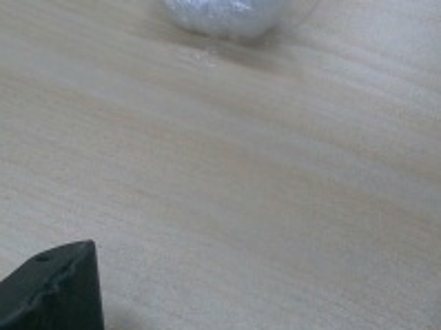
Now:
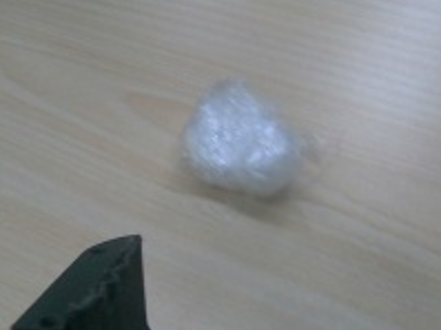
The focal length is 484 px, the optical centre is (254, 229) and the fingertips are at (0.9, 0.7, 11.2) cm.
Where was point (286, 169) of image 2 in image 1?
out of view
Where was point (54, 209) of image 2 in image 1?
[9, 61]
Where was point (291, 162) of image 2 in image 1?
out of view
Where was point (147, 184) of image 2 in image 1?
[116, 33]
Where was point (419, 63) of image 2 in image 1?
out of view
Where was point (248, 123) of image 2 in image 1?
out of view
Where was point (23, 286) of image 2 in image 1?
out of view
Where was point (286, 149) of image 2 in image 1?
out of view
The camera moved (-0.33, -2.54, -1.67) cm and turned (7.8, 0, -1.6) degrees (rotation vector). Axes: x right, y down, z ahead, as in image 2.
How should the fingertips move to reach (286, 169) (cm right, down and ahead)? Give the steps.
In image 1: out of view, so can't triangulate
Depth ≈ 16.8 cm
Right of the camera = (x - centre x) · depth / focal length = (286 - 254) · 16.8 / 484 = 1.1 cm
Down from the camera = (y - centre y) · depth / focal length = (169 - 229) · 16.8 / 484 = -2.1 cm
From the fingertips = (right, down, depth) - fingertips = (1.1, -2.1, 16.8) - (0.9, 0.7, 11.2) = (0.2, -2.8, 5.6) cm
If I closed now, would that point be between the fingertips? no
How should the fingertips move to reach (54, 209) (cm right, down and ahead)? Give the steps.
In image 1: (9, 61)
Lens distortion: small
Without the rotation = (9, 61) rotated by (-7.8, 0, 1.6) degrees = (22, 125)
Shift in y = 125 - 209 = -84 px
Pixels from centre = 125 - 229 = -104 px
Depth = (focal length · move down - pixels from centre · move ahead) / shift = (484 · (-2.54) - (-104) · (-1.67)) / (-84) = (-1229.36 - 173.68) / (-84) = -1403.04 / (-84) = 16.7 cm
Right of the camera = (x - centre x) · depth / focal length = (54 - 254) · 16.7 / 484 = -6.9 cm
Down from the camera = (y - centre y) · depth / focal length = (209 - 229) · 16.7 / 484 = -0.7 cm
From the fingertips = (right, down, depth) - fingertips = (-6.9, -0.7, 16.7) - (0.9, 0.7, 11.2) = (-7.8, -1.4, 5.5) cm
If I closed now, would that point be between the fingertips? no
